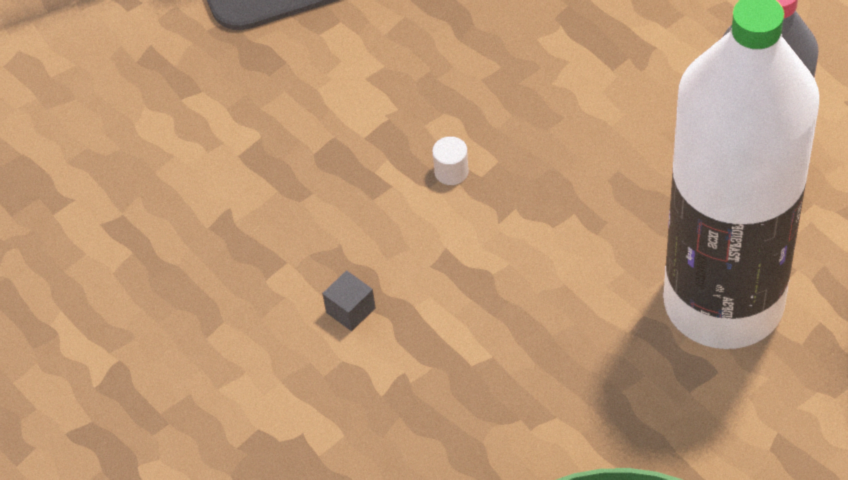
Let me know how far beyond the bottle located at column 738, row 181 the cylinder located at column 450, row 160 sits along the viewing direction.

0.8 ft

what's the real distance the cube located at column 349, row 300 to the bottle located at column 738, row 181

1.0 ft

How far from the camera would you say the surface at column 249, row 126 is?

5.0 ft

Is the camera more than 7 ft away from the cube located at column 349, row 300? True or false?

false

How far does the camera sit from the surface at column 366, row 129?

5.0 ft

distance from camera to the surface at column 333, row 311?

4.6 ft

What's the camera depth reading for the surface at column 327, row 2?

5.2 ft

